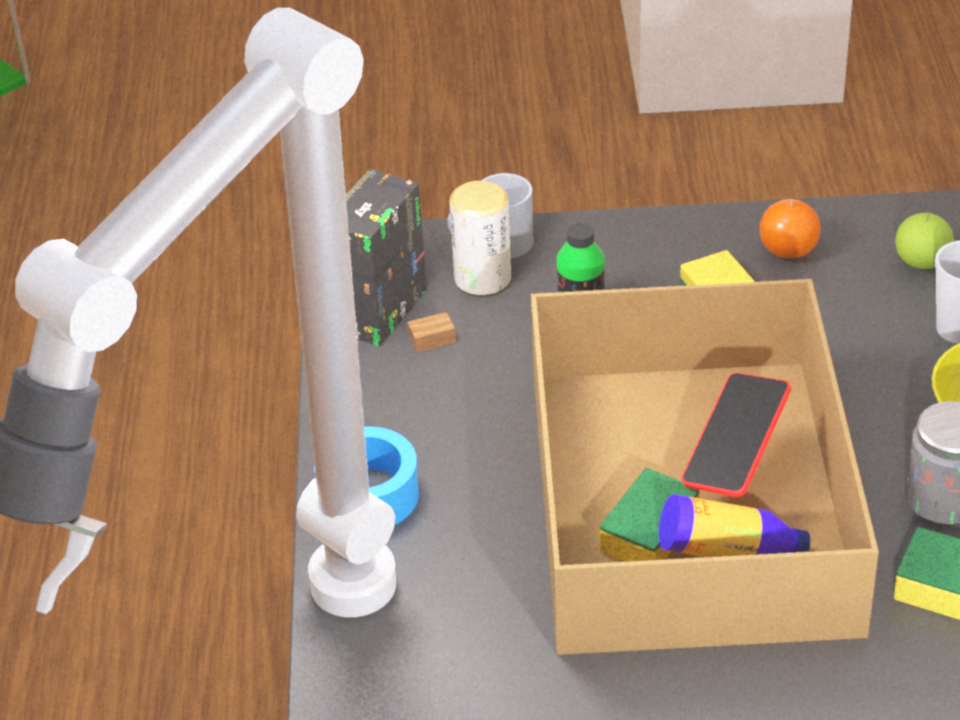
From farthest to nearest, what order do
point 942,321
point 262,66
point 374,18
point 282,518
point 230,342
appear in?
point 374,18, point 230,342, point 282,518, point 942,321, point 262,66

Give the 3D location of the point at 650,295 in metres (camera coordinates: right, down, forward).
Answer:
(0.182, -0.069, 2.247)

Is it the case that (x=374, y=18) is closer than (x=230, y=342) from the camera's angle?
No

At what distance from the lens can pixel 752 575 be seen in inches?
77.21

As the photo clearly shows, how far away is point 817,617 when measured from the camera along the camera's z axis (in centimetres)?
200.4

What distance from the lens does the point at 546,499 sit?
2.091 meters

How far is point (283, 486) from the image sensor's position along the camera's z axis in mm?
3122

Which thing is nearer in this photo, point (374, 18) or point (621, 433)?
point (621, 433)

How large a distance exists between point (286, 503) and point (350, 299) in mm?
1287

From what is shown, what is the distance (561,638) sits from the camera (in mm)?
2010

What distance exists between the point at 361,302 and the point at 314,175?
23.90 inches

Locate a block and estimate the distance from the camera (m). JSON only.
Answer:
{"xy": [431, 332], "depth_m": 2.354}

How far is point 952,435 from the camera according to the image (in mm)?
2079

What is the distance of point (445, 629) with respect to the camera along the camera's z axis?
205.5 cm

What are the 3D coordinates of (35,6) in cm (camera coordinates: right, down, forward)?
(-87.9, -69.9, 416.0)

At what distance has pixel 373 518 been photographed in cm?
200.6

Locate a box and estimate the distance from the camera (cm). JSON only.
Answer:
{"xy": [385, 252], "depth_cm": 231.6}

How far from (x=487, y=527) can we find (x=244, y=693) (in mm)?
796

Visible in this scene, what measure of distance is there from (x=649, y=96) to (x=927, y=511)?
1.769m
